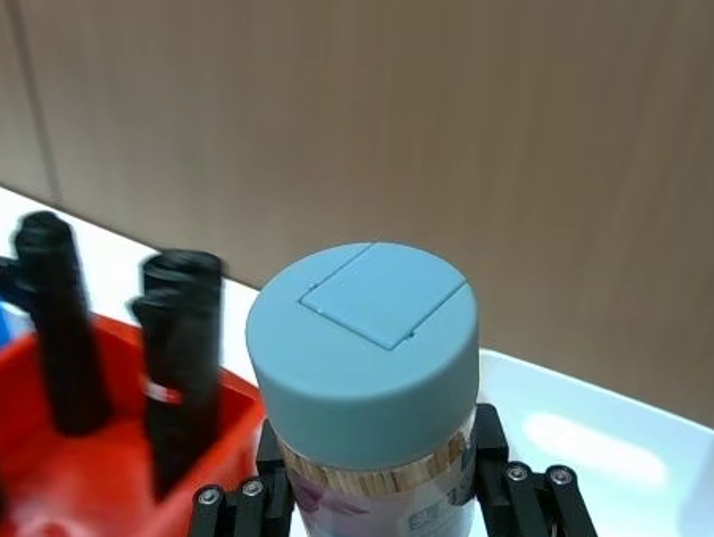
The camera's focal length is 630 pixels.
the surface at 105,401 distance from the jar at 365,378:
15.2 inches
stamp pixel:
no stamp in view
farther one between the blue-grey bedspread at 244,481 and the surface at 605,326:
no blue-grey bedspread in this image
